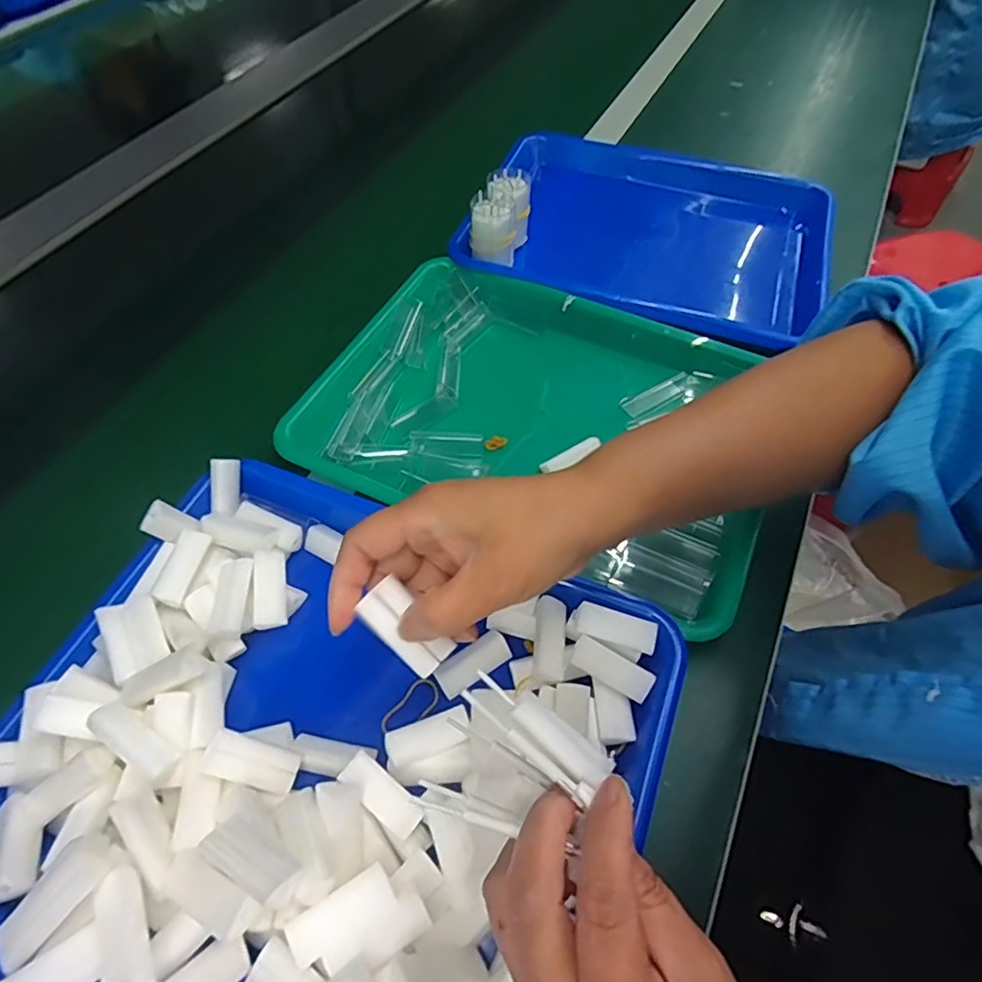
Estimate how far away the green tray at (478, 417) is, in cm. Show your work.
Opposite edges: (283, 416), (736, 615)
True size ≈ 38.0 cm
Apparent size = √((736 − 283)² + (615 − 416)²) = 495 px
Focal length ≈ 580 px
Distance from the camera = focal length × true size / apparent size = 580 × 38.0 / 495 = 44.5 cm
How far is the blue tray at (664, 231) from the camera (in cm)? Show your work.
Opposite edges: (464, 218), (813, 321)
True size ≈ 36.5 cm
Apparent size = √((813 − 464)² + (321 − 218)²) = 364 px
Distance from the camera = focal length × true size / apparent size = 580 × 36.5 / 364 = 58.2 cm
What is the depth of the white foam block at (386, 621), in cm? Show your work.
Opposite edges: (369, 590), (441, 662)
True size ≈ 4.6 cm
Apparent size = √((441 − 369)² + (662 − 590)²) = 102 px
Distance from the camera = focal length × true size / apparent size = 580 × 4.6 / 102 = 26.2 cm
